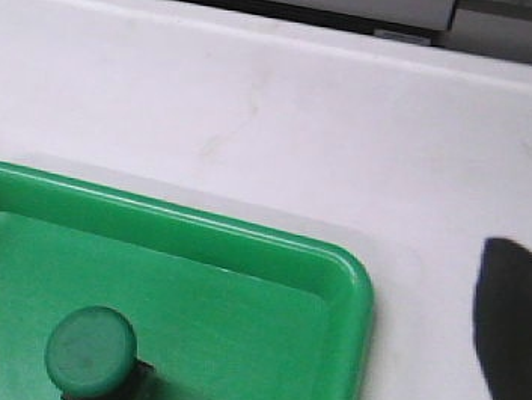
Prompt: Moving the green button at (92, 349) horizontally to reach the green tray at (249, 316): right or left?
Response: right

Prompt: Hey, quick question: would the green button at (92, 349) be narrow enough for the gripper if the fingers open to 2 cm? True or false?
Response: False.

